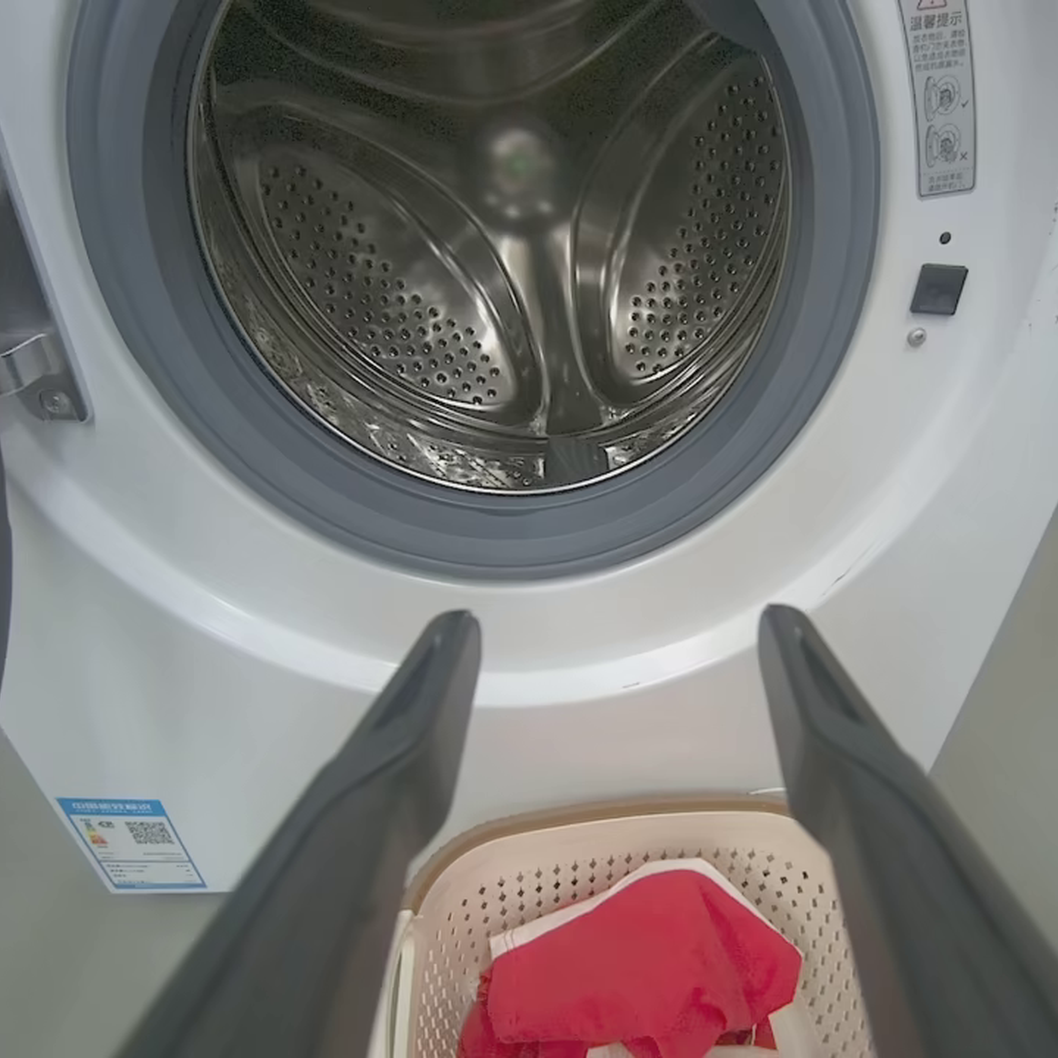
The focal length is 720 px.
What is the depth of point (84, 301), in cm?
30.3
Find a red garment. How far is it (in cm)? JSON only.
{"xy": [659, 974], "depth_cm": 38.6}
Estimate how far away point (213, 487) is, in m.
0.359
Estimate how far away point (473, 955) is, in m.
0.475
